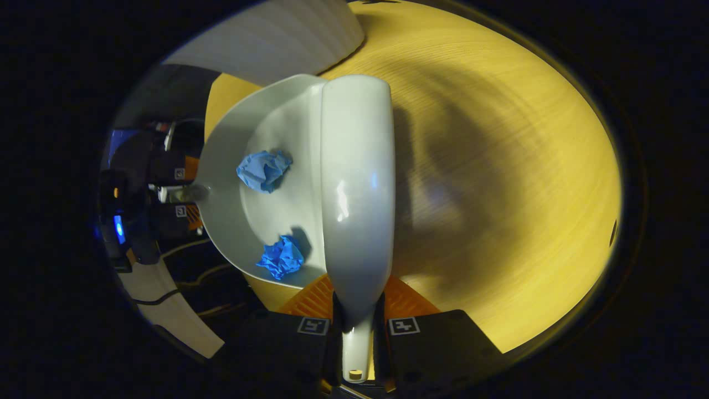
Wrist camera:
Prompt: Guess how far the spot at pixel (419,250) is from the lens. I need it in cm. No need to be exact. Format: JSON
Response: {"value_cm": 13}

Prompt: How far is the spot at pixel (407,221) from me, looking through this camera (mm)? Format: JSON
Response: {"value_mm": 134}

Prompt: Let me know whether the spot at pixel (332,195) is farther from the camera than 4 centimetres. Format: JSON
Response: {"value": true}

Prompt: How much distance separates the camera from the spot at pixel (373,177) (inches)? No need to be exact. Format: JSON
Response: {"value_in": 3}

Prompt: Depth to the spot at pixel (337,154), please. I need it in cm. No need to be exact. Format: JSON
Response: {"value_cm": 8}

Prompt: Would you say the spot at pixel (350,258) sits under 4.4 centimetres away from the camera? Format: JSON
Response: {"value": false}

